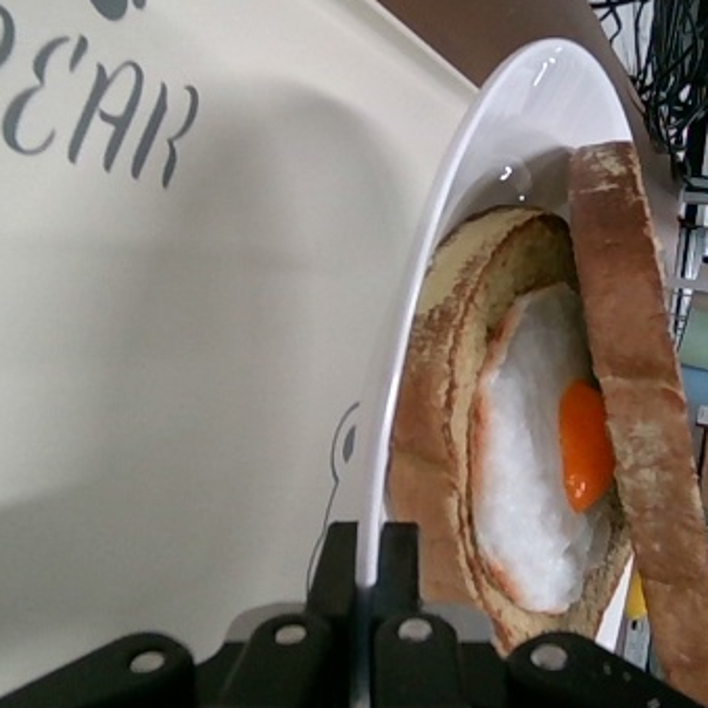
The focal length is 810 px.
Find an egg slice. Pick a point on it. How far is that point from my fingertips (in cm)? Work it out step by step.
Where the fingertips would meet: pixel (371, 569), depth ≈ 16.4 cm
Egg slice: pixel (537, 546), depth ≈ 19.9 cm
Forward = object depth - fingertip depth = 19.9 - 16.4 = 3.5 cm
Right of the fingertips ≈ 3.9 cm
Down from the fingertips ≈ 0.7 cm
Total distance = √(forward² + right² + down²) = √(3.5² + 3.9² + 0.7²) = 5.3 cm
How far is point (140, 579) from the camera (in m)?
0.227
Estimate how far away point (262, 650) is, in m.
0.113
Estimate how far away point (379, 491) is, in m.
0.138
